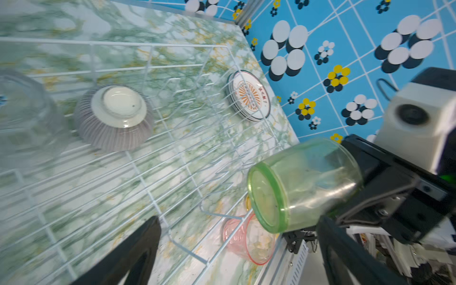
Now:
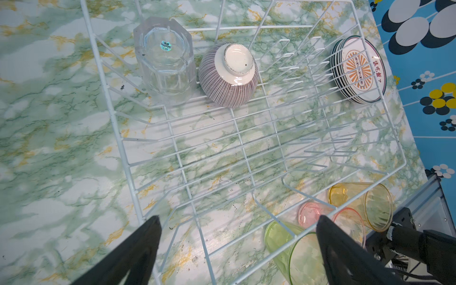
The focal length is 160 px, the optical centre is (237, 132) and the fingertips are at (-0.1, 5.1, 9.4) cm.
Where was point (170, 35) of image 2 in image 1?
[4, 87]
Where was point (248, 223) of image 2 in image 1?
[168, 271]
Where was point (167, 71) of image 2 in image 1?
[6, 131]
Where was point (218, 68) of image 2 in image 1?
[98, 113]
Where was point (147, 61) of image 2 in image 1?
out of view
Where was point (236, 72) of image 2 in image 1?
[121, 115]
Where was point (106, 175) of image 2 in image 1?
out of view
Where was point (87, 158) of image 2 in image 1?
out of view
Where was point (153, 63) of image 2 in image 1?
out of view
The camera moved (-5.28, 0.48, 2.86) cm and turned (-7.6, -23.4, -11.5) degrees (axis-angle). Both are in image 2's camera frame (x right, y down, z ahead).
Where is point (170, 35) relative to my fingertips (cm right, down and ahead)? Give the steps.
In image 1: (4, 87)
Lens distortion: small
Without the rotation = (4, 87) rotated by (7.6, 23.4, 11.5) degrees = (140, 55)
Parallax in x = 140 - 170 = -30 px
Pixels from centre = 140 - 237 = -97 px
Depth = (focal length · move right - pixels from centre · move ahead) / parallax = (160 · (-5.28) - (-97) · 2.86) / (-30) = (-844.8 - (-277.42)) / (-30) = -567.38 / (-30) = 18.9 cm
Right of the camera ≈ -8.0 cm
Down from the camera ≈ -10.6 cm
From the fingertips = (right, down, depth) - fingertips = (-8.0, -10.6, 18.9) - (-0.1, 5.1, 9.4) = (-7.9, -15.7, 9.5) cm
Would the fingertips close on that exact spot? no
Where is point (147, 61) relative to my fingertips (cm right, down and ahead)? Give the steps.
In image 1: out of view, so can't triangulate
Estimated depth ≈ 17.7 cm
Right of the camera ≈ -10.1 cm
Down from the camera ≈ -7.3 cm
From the fingertips = (right, down, depth) - fingertips = (-10.1, -7.3, 17.7) - (-0.1, 5.1, 9.4) = (-10.0, -12.4, 8.3) cm
Would the fingertips close on that exact spot? no
